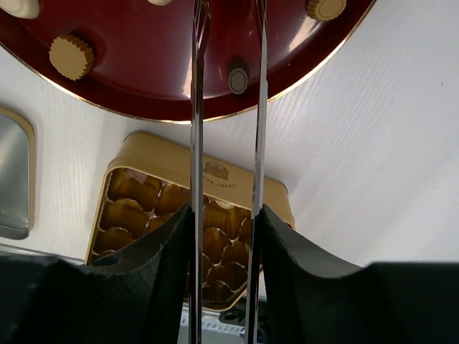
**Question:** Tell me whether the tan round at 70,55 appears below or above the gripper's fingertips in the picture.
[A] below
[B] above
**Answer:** [B]

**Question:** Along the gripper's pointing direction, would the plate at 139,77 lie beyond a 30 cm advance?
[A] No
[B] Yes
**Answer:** [A]

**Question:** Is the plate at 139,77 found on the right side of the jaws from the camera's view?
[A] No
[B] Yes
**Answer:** [A]

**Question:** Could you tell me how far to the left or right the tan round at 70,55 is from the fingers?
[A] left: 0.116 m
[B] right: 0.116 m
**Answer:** [A]

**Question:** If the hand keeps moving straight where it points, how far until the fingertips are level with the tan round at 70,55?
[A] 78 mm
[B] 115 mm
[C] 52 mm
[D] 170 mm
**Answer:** [B]

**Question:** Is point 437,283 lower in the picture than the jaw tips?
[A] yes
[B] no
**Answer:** [A]

